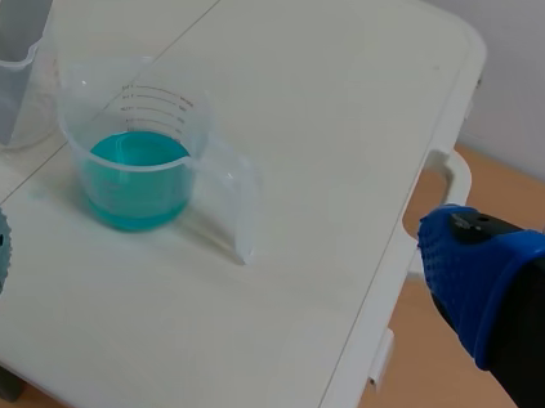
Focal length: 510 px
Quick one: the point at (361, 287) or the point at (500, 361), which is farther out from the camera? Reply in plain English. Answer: It's the point at (361, 287).
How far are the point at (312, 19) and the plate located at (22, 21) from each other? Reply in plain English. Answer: It comes to 11.8 in.
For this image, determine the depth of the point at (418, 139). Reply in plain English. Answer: The point at (418, 139) sits about 18.2 in away.
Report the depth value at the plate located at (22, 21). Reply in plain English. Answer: 13.5 in.
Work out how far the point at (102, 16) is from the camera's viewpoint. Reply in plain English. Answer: Roughly 19.2 in from the viewpoint.
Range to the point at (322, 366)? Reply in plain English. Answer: Its depth is about 12.6 in.
